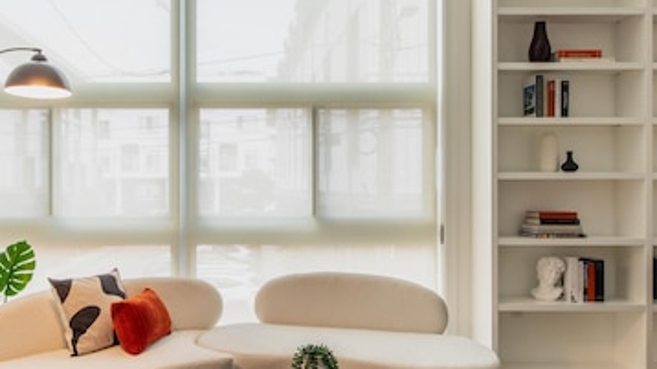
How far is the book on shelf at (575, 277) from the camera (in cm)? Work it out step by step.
Edge pixels: (573, 256), (573, 303)
True span ≈ 28.0 cm
Span in the image = 303 − 256 = 47 px
Focal length ≈ 600 px
Depth = focal length × true span ÷ span in the image = 600 × 28.0 ÷ 47 = 357.4 cm
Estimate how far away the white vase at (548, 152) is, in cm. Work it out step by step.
Edge pixels: (548, 133), (548, 172)
True span ≈ 23.9 cm
Span in the image = 172 − 133 = 39 px
Depth = focal length × true span ÷ span in the image = 600 × 23.9 ÷ 39 = 367.7 cm
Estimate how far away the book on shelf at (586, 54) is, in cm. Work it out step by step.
Edge pixels: (552, 57), (612, 56)
True span ≈ 36.4 cm
Span in the image = √((612 − 552)² + (57 − 56)²) = 60 px
Depth = focal length × true span ÷ span in the image = 600 × 36.4 ÷ 60 = 364.0 cm
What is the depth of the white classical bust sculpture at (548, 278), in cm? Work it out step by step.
Edge pixels: (548, 256), (548, 301)
True span ≈ 27.6 cm
Span in the image = 301 − 256 = 45 px
Depth = focal length × true span ÷ span in the image = 600 × 27.6 ÷ 45 = 368.0 cm
